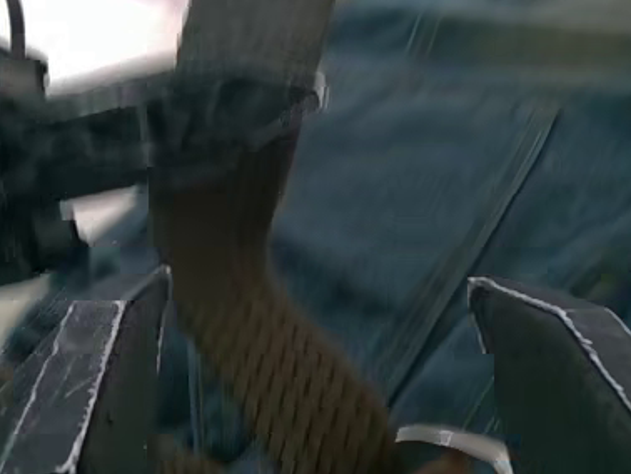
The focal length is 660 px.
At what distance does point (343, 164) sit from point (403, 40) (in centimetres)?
10.6

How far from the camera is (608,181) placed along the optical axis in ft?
0.832

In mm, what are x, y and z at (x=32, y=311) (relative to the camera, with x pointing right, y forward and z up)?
(-115, 263, -31)

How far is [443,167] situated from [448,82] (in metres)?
0.064

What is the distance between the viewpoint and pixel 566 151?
271mm

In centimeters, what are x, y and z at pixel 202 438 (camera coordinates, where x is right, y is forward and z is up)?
(-3.4, 19.9, -6.1)

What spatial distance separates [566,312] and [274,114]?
0.078 m

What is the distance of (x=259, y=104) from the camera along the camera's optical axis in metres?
0.137

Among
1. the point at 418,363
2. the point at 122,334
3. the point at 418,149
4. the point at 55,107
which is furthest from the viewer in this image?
the point at 418,149

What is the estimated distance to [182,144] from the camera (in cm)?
14.0

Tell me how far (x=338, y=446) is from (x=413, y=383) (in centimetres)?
4.5

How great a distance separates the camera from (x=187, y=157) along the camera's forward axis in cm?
14.1

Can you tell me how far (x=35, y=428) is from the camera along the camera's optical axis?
6.1cm

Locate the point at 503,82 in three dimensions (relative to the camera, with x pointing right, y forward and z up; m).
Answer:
(0.089, 0.315, 0.073)

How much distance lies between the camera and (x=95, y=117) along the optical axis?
0.139 meters

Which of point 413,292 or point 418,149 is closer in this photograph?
point 413,292

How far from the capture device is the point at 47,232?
0.151 metres

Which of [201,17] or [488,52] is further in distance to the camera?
[488,52]

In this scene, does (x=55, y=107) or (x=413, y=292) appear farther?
(x=413, y=292)

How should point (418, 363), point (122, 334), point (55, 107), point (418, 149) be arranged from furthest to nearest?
1. point (418, 149)
2. point (418, 363)
3. point (55, 107)
4. point (122, 334)

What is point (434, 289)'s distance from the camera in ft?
0.764
